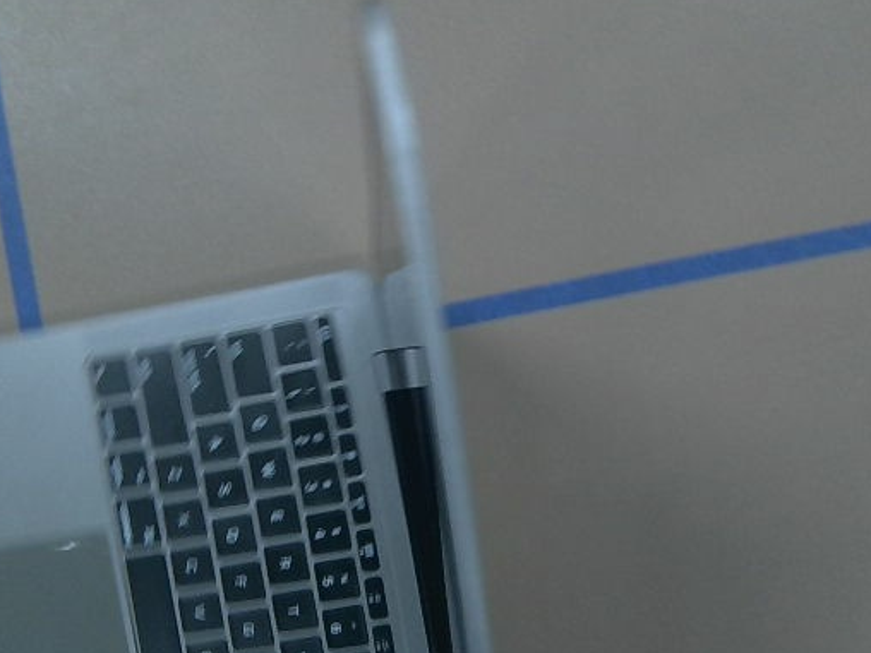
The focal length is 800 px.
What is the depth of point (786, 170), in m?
0.307
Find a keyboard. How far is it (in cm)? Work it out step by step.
Position in the image: (235, 461)
Edge pixels: (132, 603), (379, 560)
Span in the image = √((379 - 132)² + (603 - 560)²) = 251 px
Actual span ≈ 9.8 cm
Depth = focal length · actual span / span in the image = 800 · 9.8 / 251 = 31.2 cm
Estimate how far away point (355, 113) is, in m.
0.320
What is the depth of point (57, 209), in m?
0.331
